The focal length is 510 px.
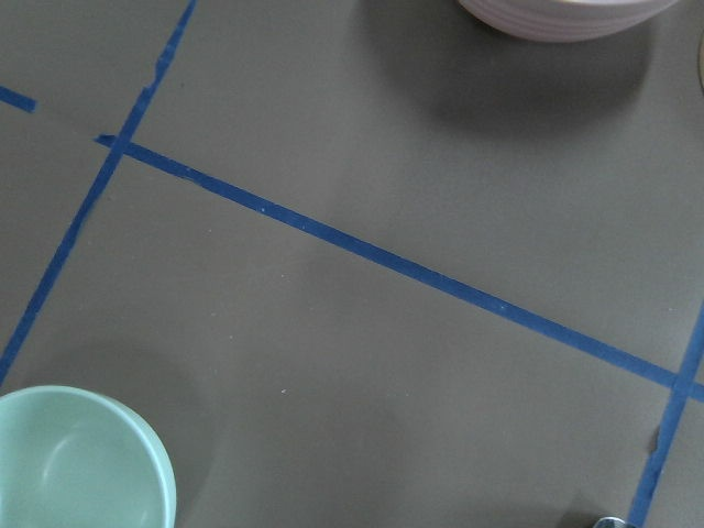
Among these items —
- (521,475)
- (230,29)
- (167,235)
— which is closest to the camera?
(521,475)

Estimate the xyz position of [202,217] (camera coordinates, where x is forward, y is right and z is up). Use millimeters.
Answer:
(344, -102, 31)

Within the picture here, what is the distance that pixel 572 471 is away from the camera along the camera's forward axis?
0.31m

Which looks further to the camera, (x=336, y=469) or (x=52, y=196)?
(x=52, y=196)

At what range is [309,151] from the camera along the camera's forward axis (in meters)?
0.35

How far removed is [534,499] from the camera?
1.006 feet

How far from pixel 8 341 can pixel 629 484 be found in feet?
1.33

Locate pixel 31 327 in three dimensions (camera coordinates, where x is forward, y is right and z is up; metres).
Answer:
(0.337, -0.214, -0.043)

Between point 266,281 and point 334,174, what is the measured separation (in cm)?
8.5

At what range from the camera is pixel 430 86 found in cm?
35.2

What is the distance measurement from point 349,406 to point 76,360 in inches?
7.12

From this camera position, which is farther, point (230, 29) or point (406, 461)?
point (230, 29)

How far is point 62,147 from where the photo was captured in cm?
35.6

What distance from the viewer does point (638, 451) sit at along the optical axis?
0.31 meters

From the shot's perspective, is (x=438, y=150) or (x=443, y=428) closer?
(x=443, y=428)

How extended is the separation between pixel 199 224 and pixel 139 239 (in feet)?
0.14

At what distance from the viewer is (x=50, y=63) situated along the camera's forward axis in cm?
36.8

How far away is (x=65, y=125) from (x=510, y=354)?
0.34 meters

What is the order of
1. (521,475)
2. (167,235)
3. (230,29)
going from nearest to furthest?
1. (521,475)
2. (167,235)
3. (230,29)

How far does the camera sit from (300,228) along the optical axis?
1.114ft

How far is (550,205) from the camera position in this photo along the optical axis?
335 millimetres

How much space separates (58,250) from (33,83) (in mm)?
127

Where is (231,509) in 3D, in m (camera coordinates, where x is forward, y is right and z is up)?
(0.313, -0.075, -0.152)
